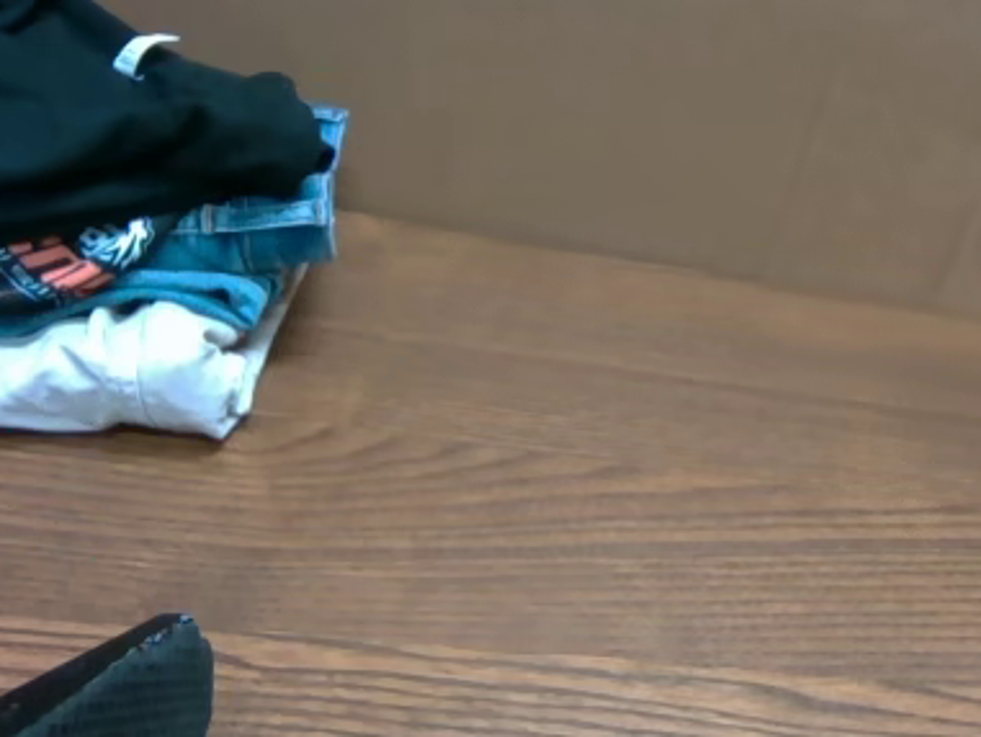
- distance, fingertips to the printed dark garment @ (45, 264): 33 cm
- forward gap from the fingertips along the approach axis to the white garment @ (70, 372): 22 cm
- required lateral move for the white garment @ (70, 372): left
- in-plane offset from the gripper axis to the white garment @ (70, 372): left by 21 cm, down by 7 cm
